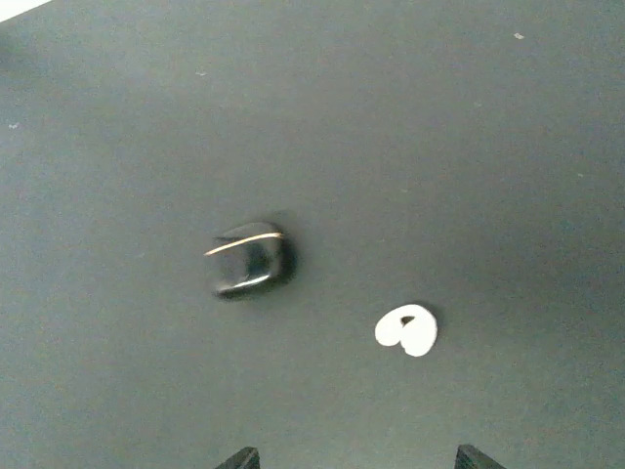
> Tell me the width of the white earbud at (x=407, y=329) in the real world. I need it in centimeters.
Looks like 2.9 centimeters.
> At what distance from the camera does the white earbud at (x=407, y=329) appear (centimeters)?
The depth is 20.9 centimeters.
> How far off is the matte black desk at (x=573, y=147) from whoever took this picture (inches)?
About 8.2 inches.
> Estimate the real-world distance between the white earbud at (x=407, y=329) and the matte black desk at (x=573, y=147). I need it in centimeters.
The distance is about 12.3 centimeters.
